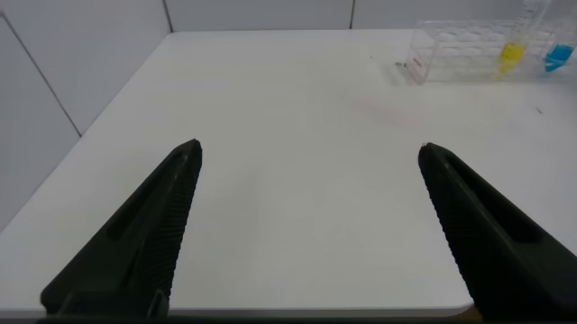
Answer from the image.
Operator: The spot at x=384, y=242 to the white table seen at x=298, y=117, how far? In cm, please. Digits only.
Robot: 20.2
Operator: dist the spot at x=462, y=193 to the spot at x=297, y=181? In cm, please. Digits only.
Robot: 22.7
Operator: what is distance of the white table seen at x=298, y=117 to the camera
In cm, please. Digits only.
Robot: 39.5
